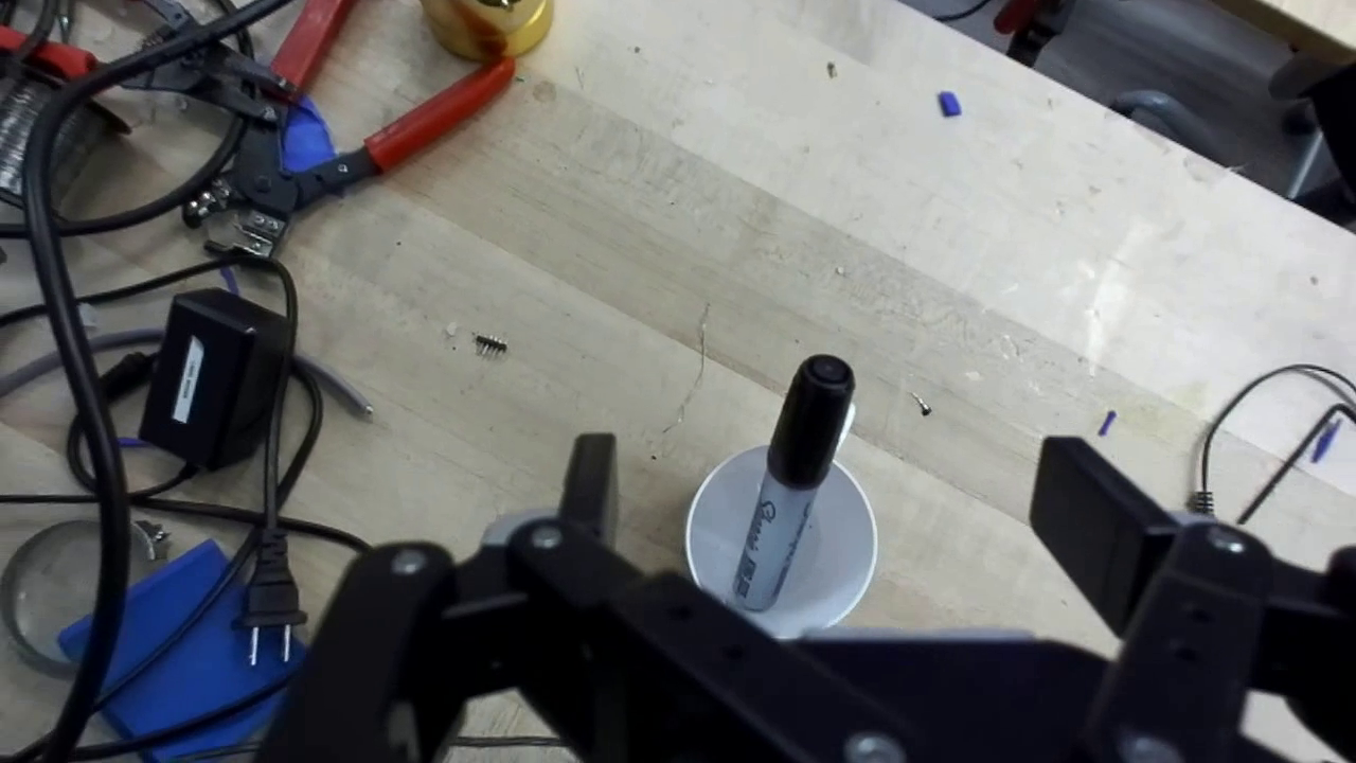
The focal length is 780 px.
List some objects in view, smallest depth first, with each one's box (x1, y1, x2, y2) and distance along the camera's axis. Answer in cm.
- black capped marker: [733, 355, 855, 611], 25.2 cm
- white cup: [685, 446, 878, 639], 31.0 cm
- black power adapter: [139, 288, 292, 469], 32.4 cm
- small blue plastic piece: [58, 540, 305, 763], 33.7 cm
- black power plug: [234, 529, 307, 666], 34.0 cm
- solder wire spool: [0, 66, 130, 210], 35.0 cm
- red handled pliers: [181, 0, 515, 256], 37.3 cm

